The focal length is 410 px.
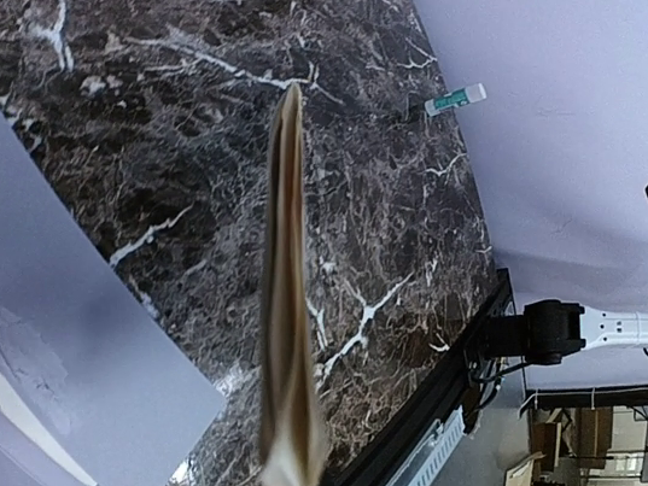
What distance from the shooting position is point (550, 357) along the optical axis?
488mm

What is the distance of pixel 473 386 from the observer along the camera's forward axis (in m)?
0.544

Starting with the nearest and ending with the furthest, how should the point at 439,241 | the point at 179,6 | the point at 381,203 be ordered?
the point at 179,6, the point at 381,203, the point at 439,241

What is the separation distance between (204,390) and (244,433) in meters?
0.046

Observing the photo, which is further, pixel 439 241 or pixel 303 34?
pixel 439 241

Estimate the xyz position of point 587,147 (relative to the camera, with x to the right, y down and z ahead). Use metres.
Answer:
(0.462, -0.168, 0.615)

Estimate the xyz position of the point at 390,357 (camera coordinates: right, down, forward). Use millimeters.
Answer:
(66, 112, 393)

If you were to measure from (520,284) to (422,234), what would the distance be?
38.4cm

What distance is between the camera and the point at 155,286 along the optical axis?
0.727 ft

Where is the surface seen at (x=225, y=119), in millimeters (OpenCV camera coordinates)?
(-70, -88, 282)

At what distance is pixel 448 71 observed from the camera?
73.3cm

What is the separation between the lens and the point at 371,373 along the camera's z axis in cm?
36.5

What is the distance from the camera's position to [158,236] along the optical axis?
22.9 centimetres

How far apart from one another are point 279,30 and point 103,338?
299 mm

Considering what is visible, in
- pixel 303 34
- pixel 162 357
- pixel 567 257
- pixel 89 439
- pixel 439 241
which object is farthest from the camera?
pixel 567 257

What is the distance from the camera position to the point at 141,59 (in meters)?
0.234

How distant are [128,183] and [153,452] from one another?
0.507 feet

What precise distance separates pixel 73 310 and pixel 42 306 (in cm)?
1.6

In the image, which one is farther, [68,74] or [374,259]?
[374,259]

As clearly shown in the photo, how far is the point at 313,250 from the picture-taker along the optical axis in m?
0.332

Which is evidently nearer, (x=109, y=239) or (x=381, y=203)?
(x=109, y=239)

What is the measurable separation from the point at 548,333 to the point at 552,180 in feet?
1.026

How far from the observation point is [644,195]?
568mm
